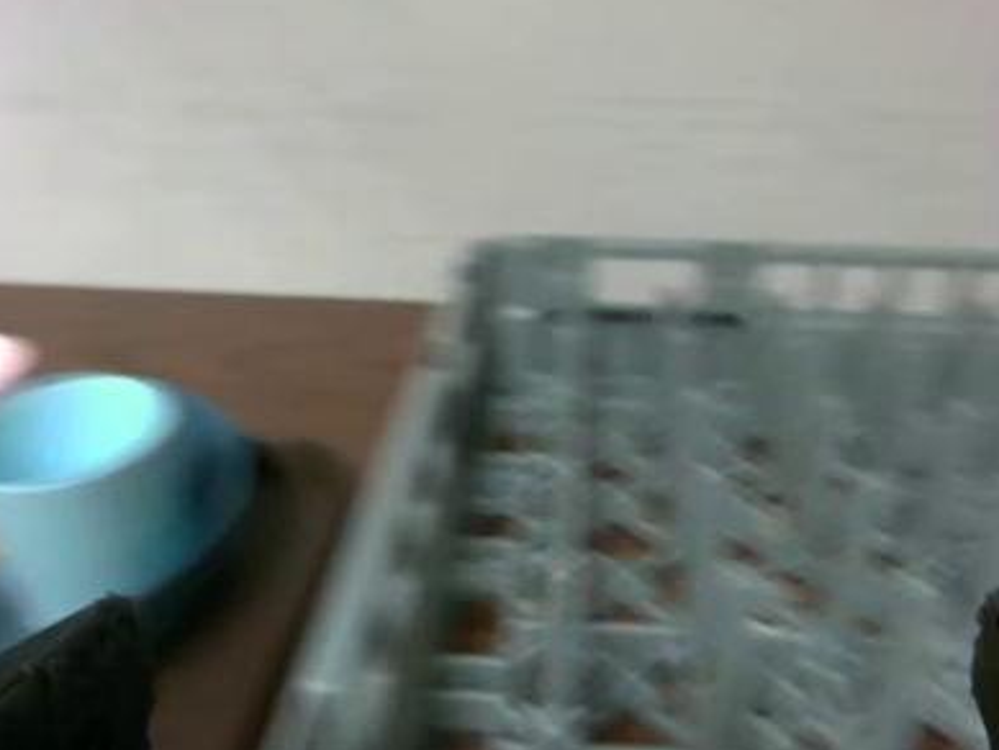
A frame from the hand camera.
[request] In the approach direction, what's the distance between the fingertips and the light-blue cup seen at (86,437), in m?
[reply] About 0.220 m, forward only.
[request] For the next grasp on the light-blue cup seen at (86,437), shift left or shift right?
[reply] My answer: left.
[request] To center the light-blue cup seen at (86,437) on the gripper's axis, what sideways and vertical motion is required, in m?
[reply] You'd move 0.187 m left and 0.097 m down.
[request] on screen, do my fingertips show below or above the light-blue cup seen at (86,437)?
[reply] In the camera image, the fingertips are below the light-blue cup seen at (86,437).
